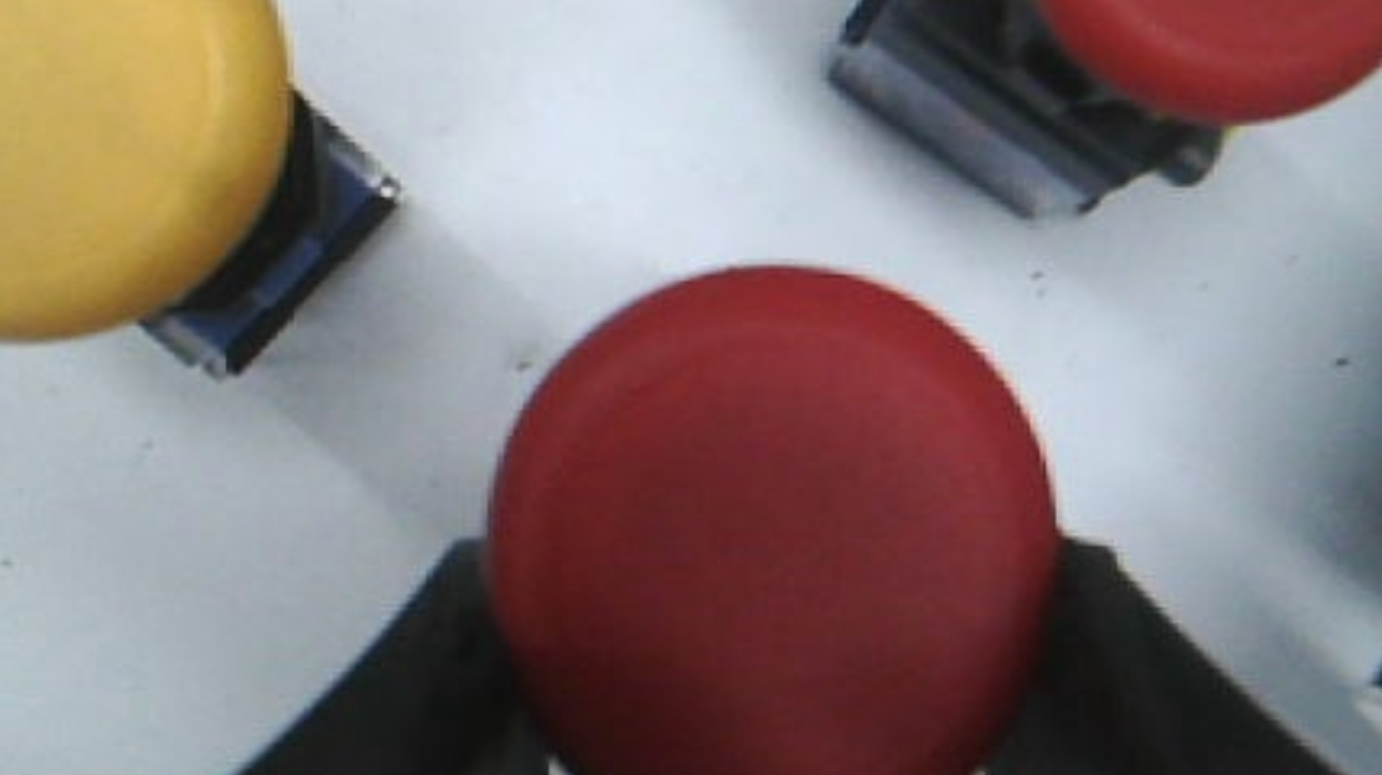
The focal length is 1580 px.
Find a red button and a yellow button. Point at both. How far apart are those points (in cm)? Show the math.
Red button: at (770, 521), depth ~ 11.0 cm
Yellow button: at (20, 82), depth ~ 11.7 cm
Difference across the image ~ 6.3 cm
Depth difference = 11.7 - 11.0 = 0.7 cm
Total distance = sqrt(difference across the image**2 + depth difference**2) = sqrt(6.3**2 + 0.7**2) = 6.3 cm
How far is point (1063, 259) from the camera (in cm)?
20.4
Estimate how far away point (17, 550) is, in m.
0.185
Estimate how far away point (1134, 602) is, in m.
0.110
